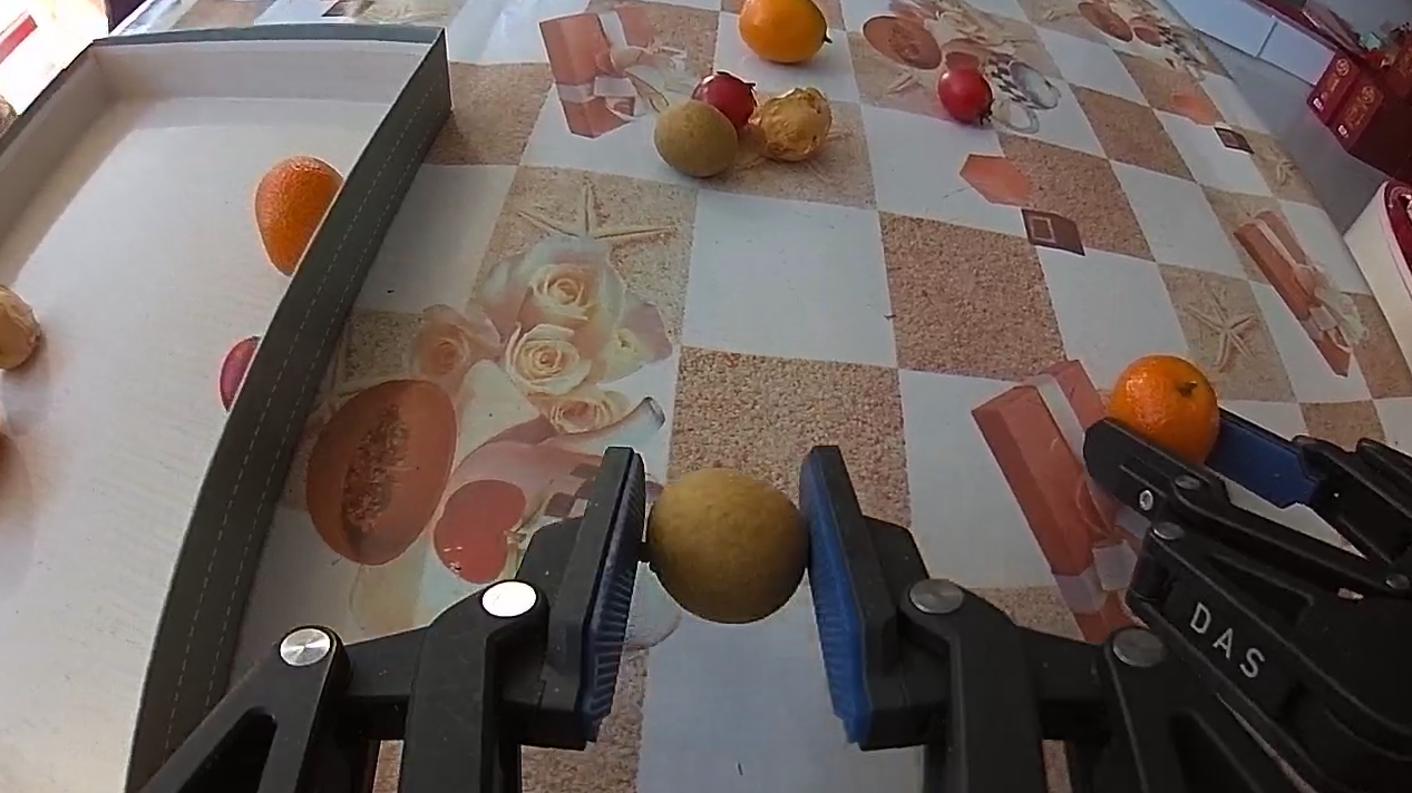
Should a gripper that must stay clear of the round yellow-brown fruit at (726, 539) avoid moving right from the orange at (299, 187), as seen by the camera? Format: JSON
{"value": "yes"}

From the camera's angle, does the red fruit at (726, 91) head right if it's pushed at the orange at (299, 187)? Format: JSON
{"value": "no"}

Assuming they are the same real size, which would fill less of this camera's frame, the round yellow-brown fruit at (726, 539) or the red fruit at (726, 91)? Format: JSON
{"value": "the red fruit"}

